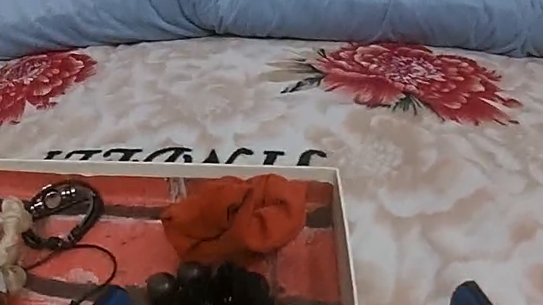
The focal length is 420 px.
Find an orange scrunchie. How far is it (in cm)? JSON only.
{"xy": [233, 218], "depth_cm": 23.5}
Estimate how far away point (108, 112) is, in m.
0.445
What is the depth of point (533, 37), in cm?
58.4
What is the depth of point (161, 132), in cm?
40.2
